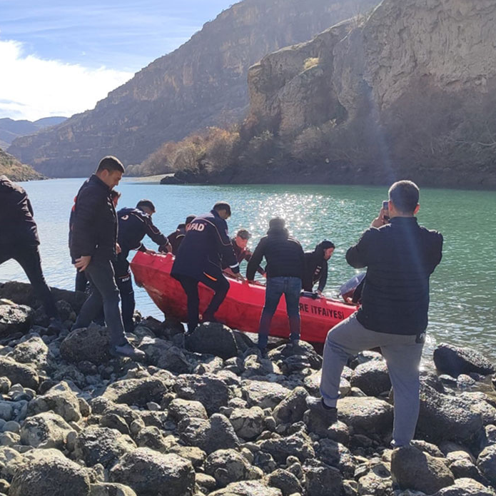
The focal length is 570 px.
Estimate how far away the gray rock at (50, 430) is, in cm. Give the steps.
Opposite edges: (20, 429), (75, 430)
Physical span: about 38.9 cm
Span in the image = sqrt((75 - 20)^2 + (430 - 429)^2) = 55 px
Distance from the camera = focal length * physical span / span in the image = 570 * 38.9 / 55 = 403.1 cm
